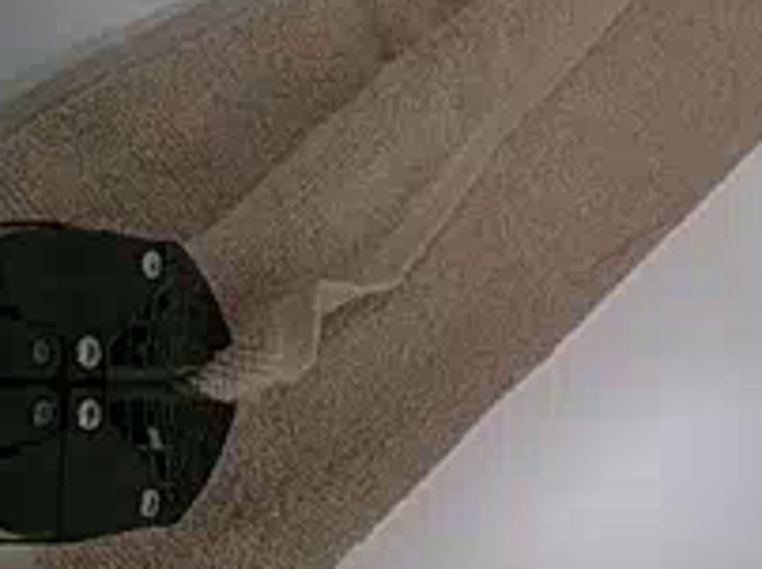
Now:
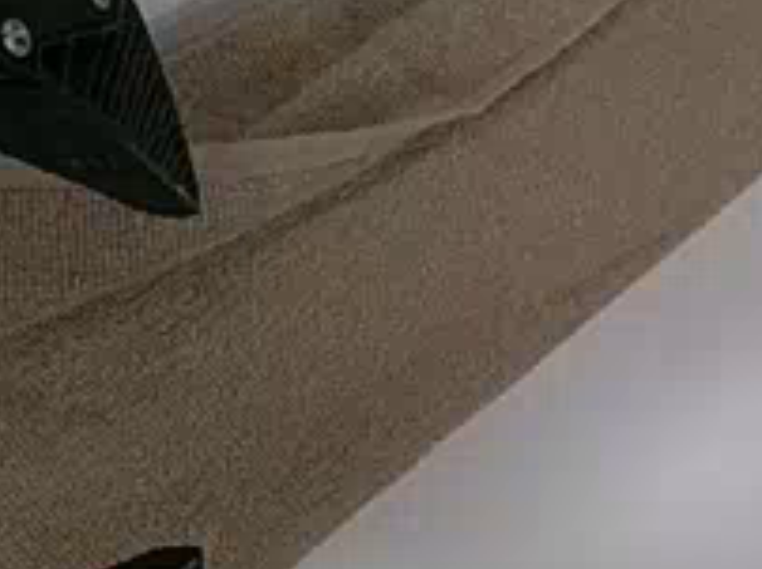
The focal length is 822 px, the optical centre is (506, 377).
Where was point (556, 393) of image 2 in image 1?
[538, 384]
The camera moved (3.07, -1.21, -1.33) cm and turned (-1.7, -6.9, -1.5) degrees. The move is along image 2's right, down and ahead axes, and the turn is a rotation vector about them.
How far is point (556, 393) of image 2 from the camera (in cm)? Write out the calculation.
Same point in image 1: (538, 384)
Lens distortion: small
Without the rotation = (538, 384) rotated by (1.7, 6.9, 1.5) degrees = (638, 362)
Parallax in x = 638 - 556 = 82 px
Pixels from centre = 638 - 506 = 132 px
Depth = (focal length · move right - pixels from centre · move ahead) / parallax = (822 · 3.07 - 132 · (-1.33)) / 82 = (2523.54 - (-175.56)) / 82 = 2699.1 / 82 = 32.9 cm
